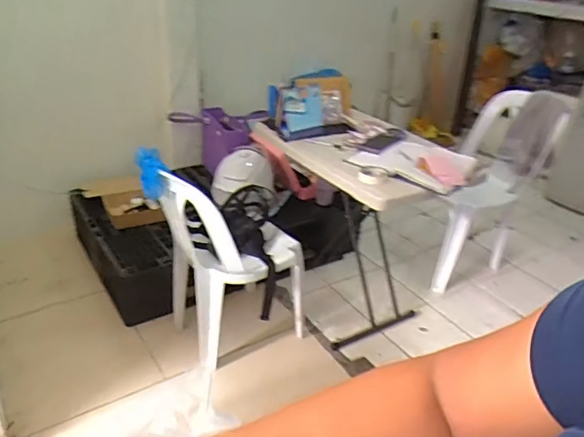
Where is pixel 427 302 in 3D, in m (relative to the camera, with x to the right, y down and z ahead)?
(0.592, 0.370, 2.188)

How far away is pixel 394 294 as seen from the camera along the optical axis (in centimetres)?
215.5

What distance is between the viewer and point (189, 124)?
95.13 inches

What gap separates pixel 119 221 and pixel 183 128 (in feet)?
2.09

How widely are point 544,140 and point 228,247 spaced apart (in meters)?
1.39

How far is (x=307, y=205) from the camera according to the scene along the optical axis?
2.27 meters

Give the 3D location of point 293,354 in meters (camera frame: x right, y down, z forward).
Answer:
(0.006, 0.518, 1.845)

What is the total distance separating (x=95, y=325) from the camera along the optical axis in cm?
184.4

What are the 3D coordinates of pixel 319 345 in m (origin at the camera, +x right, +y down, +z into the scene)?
(0.107, 0.499, 1.907)

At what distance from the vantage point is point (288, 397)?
1802 millimetres

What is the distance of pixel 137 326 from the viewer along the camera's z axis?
186.3 cm

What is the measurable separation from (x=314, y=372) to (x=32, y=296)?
49.98 inches

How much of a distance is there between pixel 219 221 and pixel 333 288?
0.94 meters

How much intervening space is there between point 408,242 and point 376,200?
4.108ft

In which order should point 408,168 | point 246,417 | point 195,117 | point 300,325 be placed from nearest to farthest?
point 408,168, point 246,417, point 300,325, point 195,117

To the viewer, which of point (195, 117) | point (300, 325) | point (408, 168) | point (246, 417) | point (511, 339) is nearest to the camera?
point (511, 339)

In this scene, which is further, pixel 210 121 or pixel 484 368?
pixel 210 121

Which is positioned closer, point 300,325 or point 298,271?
point 298,271

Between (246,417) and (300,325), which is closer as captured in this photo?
(246,417)

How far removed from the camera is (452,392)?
337 millimetres

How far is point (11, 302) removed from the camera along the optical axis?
6.594ft

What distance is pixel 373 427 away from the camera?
1.187 feet

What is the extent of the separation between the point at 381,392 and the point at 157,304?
1.62m
